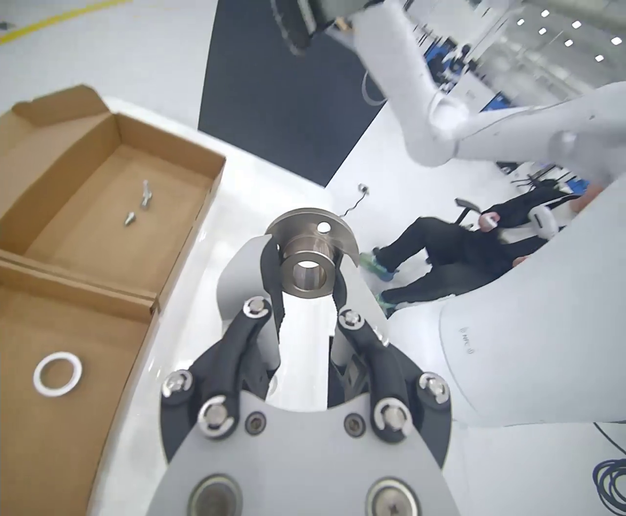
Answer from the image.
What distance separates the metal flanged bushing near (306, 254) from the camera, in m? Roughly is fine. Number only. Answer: 0.11
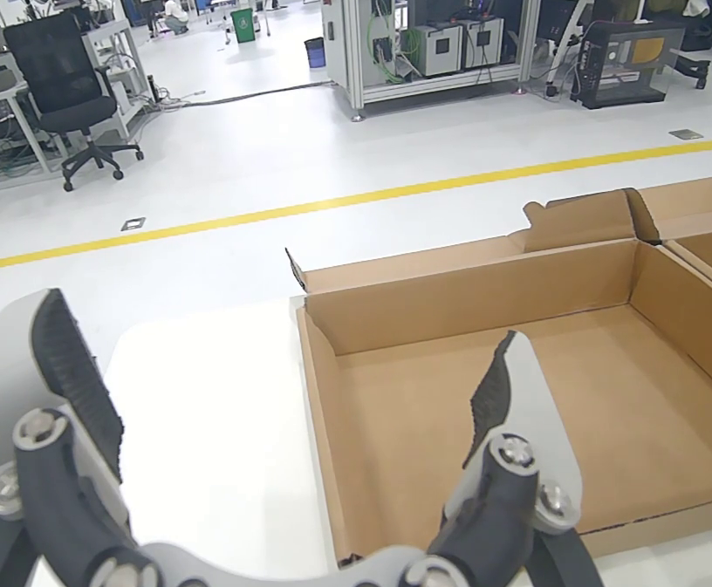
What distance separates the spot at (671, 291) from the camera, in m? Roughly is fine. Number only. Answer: 0.39
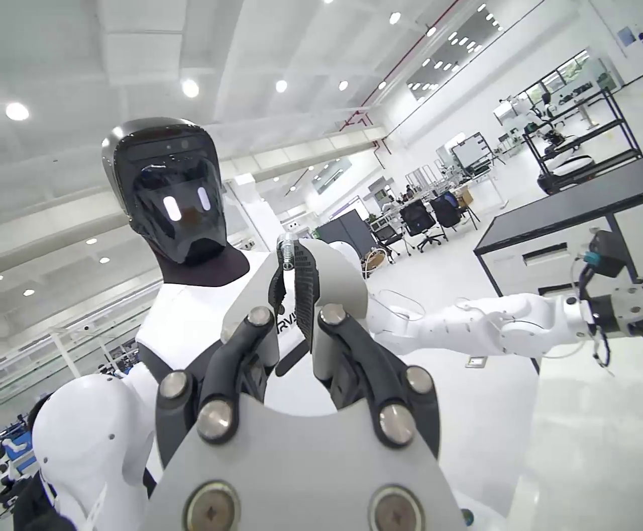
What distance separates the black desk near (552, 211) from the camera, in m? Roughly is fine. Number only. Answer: 0.66
